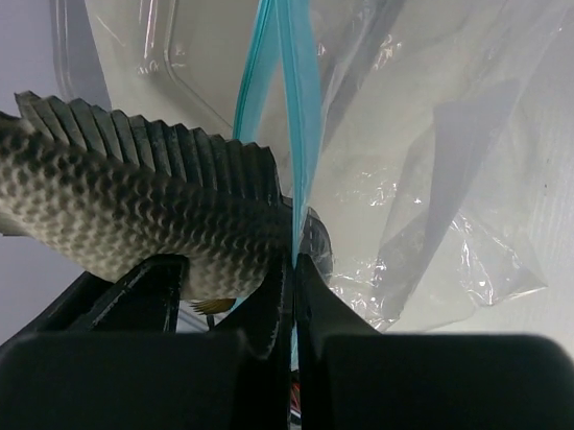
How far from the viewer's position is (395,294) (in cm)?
36.2

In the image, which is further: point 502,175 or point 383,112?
point 383,112

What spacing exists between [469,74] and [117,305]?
243 millimetres

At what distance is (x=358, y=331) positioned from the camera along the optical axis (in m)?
0.08

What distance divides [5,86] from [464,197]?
21.02 inches

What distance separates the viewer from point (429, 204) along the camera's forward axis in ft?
1.00

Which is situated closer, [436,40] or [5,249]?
[436,40]

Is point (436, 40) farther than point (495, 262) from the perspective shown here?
No

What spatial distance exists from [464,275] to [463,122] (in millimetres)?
118

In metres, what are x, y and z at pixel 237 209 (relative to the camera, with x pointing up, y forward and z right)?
(0.002, 0.133, -0.016)

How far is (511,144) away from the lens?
25.5 cm

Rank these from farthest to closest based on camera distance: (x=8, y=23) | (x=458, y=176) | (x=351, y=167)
(x=8, y=23), (x=351, y=167), (x=458, y=176)

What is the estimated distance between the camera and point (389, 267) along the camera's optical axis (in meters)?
0.36

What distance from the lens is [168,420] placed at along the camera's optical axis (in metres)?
0.03

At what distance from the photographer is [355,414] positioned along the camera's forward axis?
0.102 ft

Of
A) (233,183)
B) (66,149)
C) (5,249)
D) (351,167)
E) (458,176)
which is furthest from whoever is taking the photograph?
(5,249)

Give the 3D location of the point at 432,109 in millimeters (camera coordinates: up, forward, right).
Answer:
(74, 279, 101)

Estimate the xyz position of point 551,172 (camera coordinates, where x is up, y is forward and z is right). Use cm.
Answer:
(2.6, 24.7, 16.5)

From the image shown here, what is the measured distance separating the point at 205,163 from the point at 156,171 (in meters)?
0.01

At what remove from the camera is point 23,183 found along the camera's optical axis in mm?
106

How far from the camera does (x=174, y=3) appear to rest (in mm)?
403

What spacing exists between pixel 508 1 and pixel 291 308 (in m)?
0.23
